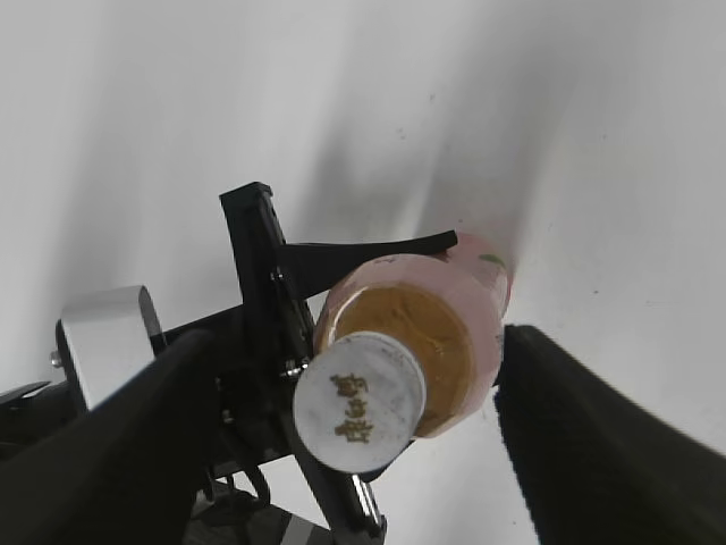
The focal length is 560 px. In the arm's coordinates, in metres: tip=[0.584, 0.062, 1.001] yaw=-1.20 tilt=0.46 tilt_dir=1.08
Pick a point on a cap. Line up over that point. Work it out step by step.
Cap: at (357, 401)
Going straight down, the gripper lands at: (371, 358)
Gap right in the image ≈ -0.003 m
Gap up in the image ≈ -0.010 m
Image right, in the arm's axes = (cos(yaw), sin(yaw)) = (cos(-1.20), sin(-1.20)) = (0.362, -0.932)
Image up, in the arm's axes = (-sin(yaw), cos(yaw)) = (0.932, 0.362)
Move = gap right × image right + gap up × image up = -0.003 × (0.362, -0.932) + (-0.010) × (0.932, 0.362) = (-0.010, -0.001) m
New position = tip + move = (0.584, 0.062) + (-0.010, -0.001) = (0.574, 0.061) m
Distance to move = √((-0.010)² + (-0.001)²) = 0.010 m
Lined up already (within 0.02 m)? 0.010 < 0.02, so yes
